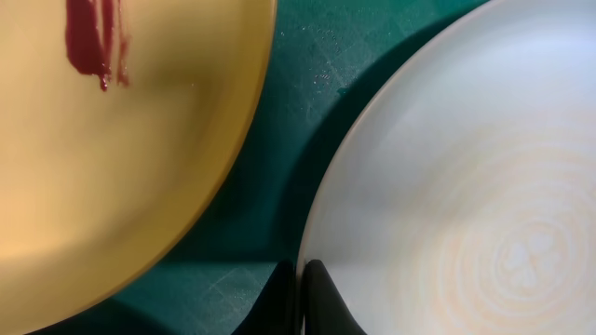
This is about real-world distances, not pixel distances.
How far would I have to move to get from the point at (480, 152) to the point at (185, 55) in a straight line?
10.0 centimeters
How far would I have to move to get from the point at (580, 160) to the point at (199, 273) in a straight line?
14.2 centimeters
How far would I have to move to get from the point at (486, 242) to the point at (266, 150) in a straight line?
8.7 centimeters
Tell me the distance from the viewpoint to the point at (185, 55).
8.4 centimeters
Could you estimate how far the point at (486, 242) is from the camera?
11.0 centimeters
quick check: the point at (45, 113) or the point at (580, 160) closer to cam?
the point at (45, 113)
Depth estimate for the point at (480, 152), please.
10.3 centimeters
